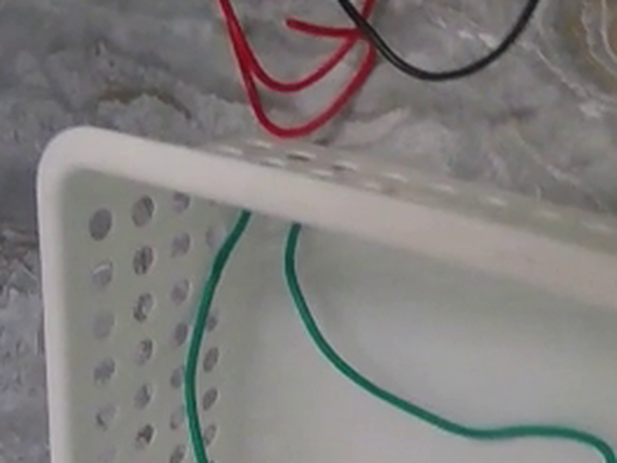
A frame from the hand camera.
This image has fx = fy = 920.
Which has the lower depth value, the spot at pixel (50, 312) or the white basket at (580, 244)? The white basket at (580, 244).
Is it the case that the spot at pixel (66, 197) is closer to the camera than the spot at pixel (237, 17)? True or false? True.
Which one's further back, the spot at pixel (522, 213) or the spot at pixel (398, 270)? The spot at pixel (398, 270).
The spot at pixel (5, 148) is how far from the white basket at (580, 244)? 10.2 in.
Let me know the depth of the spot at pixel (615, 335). 9.8 in.
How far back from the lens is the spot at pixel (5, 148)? 14.5 in.
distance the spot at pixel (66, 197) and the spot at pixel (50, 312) 1.3 in.
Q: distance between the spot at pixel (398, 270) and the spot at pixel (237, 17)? 3.7 in.
